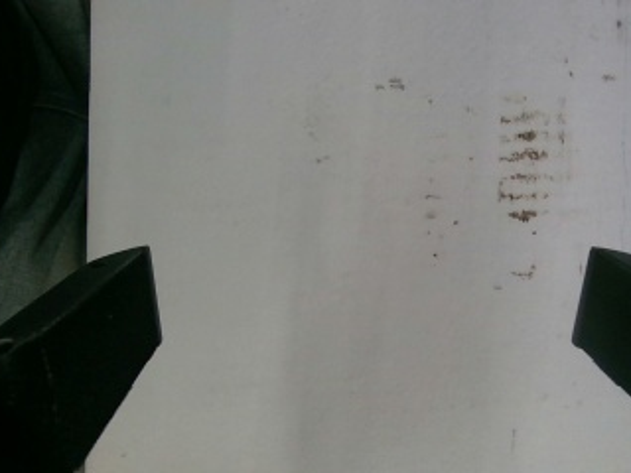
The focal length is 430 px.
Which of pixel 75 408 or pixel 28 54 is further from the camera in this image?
pixel 28 54

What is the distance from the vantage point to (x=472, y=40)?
237 millimetres

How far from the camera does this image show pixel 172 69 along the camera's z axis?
227 millimetres

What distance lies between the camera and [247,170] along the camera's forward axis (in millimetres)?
230

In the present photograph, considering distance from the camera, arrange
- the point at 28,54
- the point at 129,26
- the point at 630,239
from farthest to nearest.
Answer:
the point at 28,54, the point at 630,239, the point at 129,26

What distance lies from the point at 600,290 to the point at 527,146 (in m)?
0.177

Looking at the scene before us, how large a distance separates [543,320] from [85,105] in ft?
1.206

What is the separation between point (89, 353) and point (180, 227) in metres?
0.162

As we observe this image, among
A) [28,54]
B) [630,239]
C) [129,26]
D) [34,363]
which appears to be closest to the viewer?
[34,363]

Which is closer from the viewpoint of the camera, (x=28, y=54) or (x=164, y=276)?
(x=164, y=276)

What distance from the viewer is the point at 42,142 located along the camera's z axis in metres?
0.327

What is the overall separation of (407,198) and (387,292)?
5.4cm

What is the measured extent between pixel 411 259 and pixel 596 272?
15.0 centimetres

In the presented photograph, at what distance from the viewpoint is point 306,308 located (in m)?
0.234

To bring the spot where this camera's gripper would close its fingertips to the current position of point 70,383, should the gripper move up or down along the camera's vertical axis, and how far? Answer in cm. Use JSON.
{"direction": "down", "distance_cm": 1.7}

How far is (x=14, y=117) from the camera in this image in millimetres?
304

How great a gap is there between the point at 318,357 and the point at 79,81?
289 mm

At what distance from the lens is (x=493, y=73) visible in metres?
0.238

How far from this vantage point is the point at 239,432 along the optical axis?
23.3cm

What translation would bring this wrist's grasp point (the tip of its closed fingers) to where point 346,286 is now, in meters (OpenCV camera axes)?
(0.006, 0.021, 0.123)

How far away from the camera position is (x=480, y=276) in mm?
240

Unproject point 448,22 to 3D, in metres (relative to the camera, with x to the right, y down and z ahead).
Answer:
(0.074, -0.119, 0.236)

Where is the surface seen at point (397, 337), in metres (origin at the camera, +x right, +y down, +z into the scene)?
(0.046, 0.057, 0.238)

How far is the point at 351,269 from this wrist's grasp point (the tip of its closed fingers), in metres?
0.124

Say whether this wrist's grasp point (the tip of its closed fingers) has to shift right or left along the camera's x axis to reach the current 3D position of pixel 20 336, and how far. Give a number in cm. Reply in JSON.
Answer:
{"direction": "left", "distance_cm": 5.3}

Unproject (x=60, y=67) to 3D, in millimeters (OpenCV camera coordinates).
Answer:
(-198, -131, 334)

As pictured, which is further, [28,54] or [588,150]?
[28,54]
